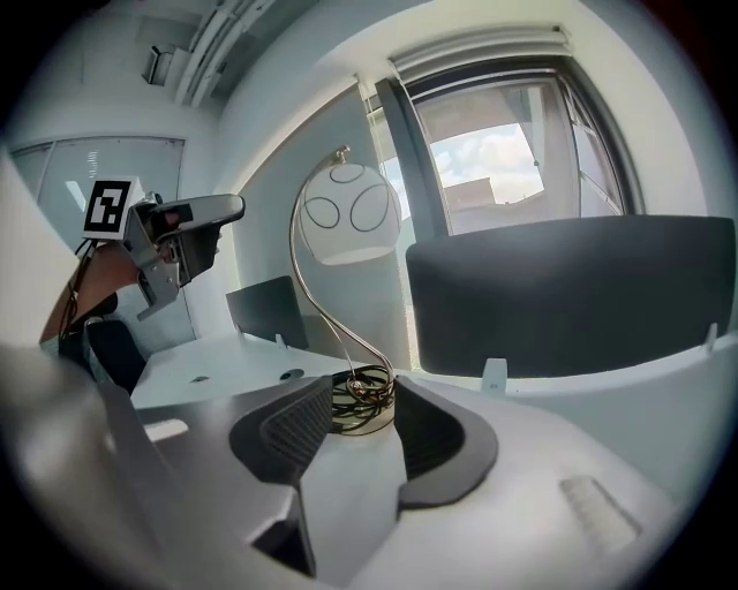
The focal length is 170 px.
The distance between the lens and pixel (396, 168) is 520 millimetres.
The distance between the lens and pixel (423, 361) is 293 millimetres.
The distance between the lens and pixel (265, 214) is 795 millimetres.
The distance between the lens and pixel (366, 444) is 192 millimetres.
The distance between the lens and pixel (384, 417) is 236 millimetres.
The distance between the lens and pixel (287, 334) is 539 millimetres.
